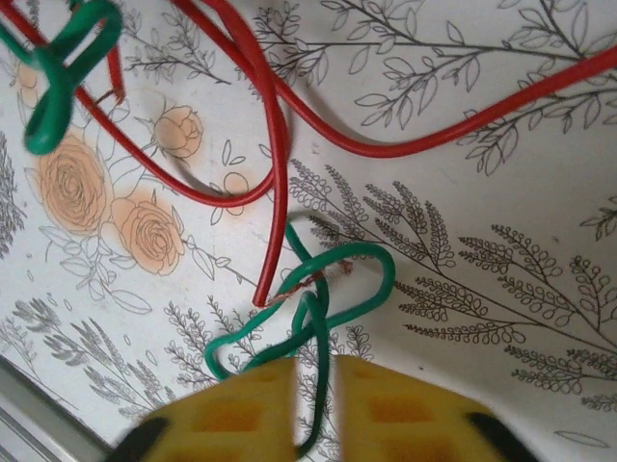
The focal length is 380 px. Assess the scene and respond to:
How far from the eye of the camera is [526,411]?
9.5 cm

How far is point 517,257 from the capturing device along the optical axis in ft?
0.290

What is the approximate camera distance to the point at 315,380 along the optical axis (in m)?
0.119

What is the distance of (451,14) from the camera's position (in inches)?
3.24

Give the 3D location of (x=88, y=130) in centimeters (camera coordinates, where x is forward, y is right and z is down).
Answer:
(13.3, -8.0, -3.6)

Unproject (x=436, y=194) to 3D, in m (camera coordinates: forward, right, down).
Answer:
(0.092, 0.031, -0.009)

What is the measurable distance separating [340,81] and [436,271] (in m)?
0.054

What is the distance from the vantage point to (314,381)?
0.119 metres

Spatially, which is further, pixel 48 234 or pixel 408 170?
pixel 48 234

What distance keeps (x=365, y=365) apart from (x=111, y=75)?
0.118 m

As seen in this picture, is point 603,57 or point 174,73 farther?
point 174,73

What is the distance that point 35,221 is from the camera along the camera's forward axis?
15.7 centimetres

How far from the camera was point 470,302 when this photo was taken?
0.311 feet

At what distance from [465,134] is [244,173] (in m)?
0.061

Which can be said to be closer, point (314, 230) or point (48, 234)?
point (314, 230)

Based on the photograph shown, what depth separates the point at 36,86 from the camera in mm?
138

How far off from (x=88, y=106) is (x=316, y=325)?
104mm

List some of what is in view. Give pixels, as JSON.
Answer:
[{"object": "red cable", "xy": [281, 144]}, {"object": "green cable", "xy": [310, 332]}]
